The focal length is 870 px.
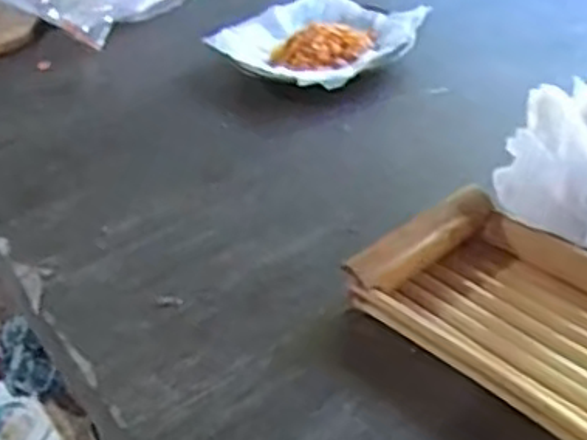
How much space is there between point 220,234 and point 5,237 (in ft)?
0.582

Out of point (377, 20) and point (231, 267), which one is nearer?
point (231, 267)

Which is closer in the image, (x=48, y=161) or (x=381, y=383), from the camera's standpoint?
(x=381, y=383)

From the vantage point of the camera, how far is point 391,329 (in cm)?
55.8

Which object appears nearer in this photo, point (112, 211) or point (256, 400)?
point (256, 400)

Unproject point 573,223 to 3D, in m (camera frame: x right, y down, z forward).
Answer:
(0.183, 0.002, 0.576)

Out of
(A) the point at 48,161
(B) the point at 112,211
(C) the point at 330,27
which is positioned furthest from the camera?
(C) the point at 330,27

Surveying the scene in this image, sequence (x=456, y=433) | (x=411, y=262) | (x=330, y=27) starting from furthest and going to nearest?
(x=330, y=27), (x=411, y=262), (x=456, y=433)

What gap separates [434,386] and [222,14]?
0.682 meters

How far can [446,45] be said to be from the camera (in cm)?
87.1

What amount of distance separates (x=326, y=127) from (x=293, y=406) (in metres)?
0.314

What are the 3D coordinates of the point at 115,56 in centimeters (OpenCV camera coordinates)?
(-20.3, -18.6, 97.6)

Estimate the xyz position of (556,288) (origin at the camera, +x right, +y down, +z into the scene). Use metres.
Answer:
(0.169, 0.044, 0.567)

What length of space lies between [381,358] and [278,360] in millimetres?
65

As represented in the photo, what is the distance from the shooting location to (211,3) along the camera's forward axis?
1.082 metres

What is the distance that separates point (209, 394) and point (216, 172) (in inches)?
9.95

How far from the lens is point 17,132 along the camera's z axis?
86.1 cm

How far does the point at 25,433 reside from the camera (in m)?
1.483

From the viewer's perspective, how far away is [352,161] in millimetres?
715

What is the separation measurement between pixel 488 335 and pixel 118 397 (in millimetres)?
231

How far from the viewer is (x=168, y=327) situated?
58.5cm

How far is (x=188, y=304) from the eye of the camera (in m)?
0.601

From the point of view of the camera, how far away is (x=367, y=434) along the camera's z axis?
19.43 inches
